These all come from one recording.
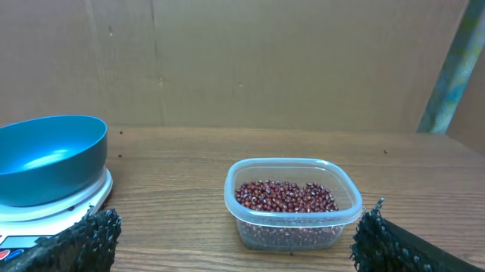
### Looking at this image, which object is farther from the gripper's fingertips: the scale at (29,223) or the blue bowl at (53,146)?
blue bowl

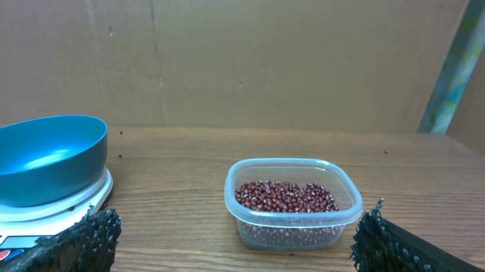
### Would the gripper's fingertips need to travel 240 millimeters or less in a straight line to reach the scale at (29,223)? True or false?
False

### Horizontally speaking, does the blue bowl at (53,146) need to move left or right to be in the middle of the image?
right

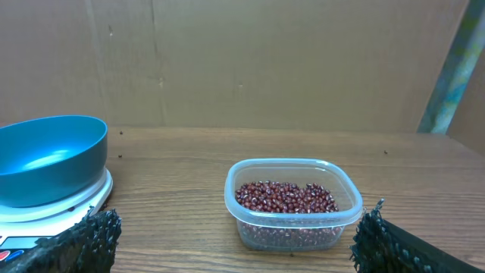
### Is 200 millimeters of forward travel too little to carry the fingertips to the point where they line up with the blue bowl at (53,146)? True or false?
True

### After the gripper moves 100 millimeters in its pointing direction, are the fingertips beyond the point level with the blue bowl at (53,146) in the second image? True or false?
False

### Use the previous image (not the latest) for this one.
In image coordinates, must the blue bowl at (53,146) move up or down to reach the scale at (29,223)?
down

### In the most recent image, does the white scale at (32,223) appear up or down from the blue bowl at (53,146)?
down

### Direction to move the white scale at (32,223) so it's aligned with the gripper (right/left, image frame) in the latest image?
right

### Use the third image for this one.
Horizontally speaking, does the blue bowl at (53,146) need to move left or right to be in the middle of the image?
right

